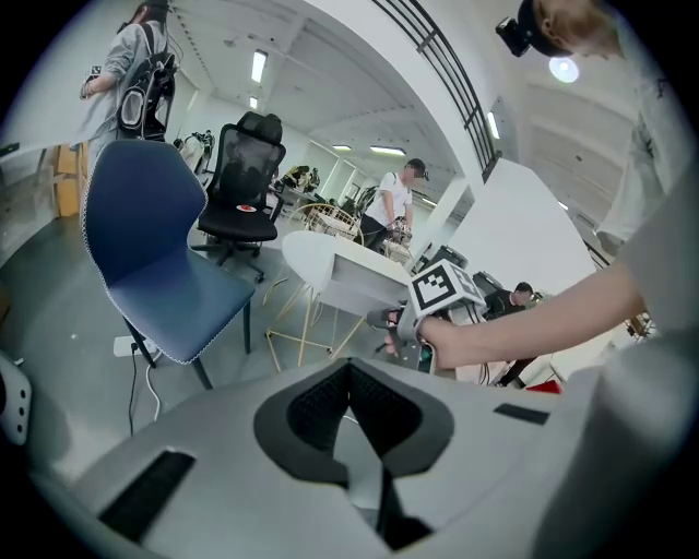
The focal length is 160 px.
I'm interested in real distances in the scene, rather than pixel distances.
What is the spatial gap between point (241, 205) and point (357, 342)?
139.0cm

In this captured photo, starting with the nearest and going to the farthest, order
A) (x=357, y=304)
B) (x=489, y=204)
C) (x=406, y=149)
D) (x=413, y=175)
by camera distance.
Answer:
(x=357, y=304) < (x=413, y=175) < (x=489, y=204) < (x=406, y=149)

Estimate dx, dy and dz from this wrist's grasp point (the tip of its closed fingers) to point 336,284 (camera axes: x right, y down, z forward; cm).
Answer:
(-3.1, -4.4, 19.9)

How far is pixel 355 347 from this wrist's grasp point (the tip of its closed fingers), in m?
1.151

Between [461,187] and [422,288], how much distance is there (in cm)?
344.4

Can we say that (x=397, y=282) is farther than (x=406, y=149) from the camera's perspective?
No

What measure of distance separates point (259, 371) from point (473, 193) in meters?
4.284

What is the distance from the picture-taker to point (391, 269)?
1.594 feet

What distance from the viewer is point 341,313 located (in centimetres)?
143.3

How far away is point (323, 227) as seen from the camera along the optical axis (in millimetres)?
1963

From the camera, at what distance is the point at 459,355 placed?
0.180 meters

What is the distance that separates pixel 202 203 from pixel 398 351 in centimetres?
78.6

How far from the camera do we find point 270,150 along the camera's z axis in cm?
99.3

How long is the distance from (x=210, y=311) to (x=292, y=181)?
401.9 centimetres

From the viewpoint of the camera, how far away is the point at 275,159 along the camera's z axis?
1.056 metres

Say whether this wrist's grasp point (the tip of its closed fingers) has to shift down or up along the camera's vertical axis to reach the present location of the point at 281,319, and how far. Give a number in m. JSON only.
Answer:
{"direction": "down", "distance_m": 0.215}

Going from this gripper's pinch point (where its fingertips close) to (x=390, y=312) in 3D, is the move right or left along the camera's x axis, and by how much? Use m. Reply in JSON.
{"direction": "right", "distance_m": 0.060}

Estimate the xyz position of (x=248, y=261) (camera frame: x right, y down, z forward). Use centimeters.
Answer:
(-88.7, -15.9, 132.1)

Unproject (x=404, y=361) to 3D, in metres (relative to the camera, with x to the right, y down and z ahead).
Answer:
(0.080, 0.119, 0.217)

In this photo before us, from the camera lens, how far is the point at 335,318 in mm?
1324

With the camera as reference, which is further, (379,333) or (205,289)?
(379,333)

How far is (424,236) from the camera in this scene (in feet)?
9.674

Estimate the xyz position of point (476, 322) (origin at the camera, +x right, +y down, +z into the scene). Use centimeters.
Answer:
(17.3, 5.9, 18.8)

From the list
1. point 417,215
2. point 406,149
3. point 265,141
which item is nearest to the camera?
point 265,141

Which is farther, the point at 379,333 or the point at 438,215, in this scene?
the point at 438,215

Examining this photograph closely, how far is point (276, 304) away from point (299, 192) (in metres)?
3.224

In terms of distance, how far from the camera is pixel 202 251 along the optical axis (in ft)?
3.371
